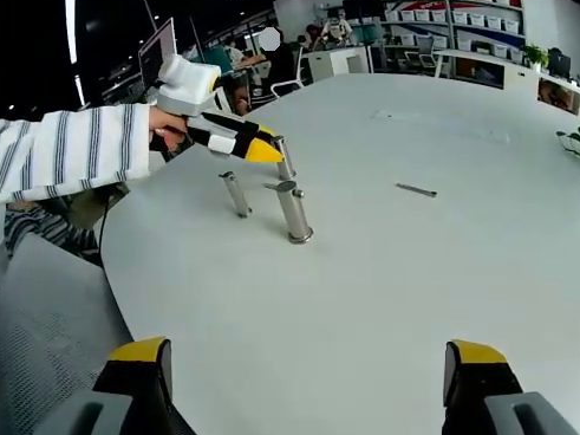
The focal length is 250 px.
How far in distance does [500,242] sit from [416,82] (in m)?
0.792

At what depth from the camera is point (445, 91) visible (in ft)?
1.967

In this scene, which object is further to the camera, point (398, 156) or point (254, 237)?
point (398, 156)

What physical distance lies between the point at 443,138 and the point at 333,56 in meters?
3.347

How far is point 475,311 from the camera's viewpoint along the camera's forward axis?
0.149 metres

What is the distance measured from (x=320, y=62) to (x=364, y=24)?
137.1 centimetres

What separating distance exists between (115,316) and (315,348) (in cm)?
28.5

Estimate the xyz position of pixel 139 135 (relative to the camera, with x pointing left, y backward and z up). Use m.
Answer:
(0.188, -0.263, 0.106)

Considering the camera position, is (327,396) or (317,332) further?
(317,332)

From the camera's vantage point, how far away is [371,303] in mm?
187

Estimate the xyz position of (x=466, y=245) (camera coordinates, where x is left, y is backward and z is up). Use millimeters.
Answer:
(-171, -199, -24)

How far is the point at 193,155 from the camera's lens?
1.978 feet

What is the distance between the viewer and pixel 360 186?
31.2cm

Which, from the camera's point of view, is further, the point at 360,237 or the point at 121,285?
the point at 121,285

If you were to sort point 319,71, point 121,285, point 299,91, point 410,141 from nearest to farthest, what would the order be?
point 121,285 < point 410,141 < point 299,91 < point 319,71

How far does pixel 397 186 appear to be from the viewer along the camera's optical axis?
11.60 inches

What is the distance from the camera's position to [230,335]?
0.643 feet

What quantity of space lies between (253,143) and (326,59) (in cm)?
343.8

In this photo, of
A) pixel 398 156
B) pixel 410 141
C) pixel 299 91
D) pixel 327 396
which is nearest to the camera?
pixel 327 396

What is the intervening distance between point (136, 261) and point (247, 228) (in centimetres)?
18.2

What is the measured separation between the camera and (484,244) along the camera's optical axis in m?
0.192

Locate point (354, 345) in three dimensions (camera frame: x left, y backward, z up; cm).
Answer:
(-4.8, -16.3, -9.4)

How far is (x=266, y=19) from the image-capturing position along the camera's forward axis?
4.588 m
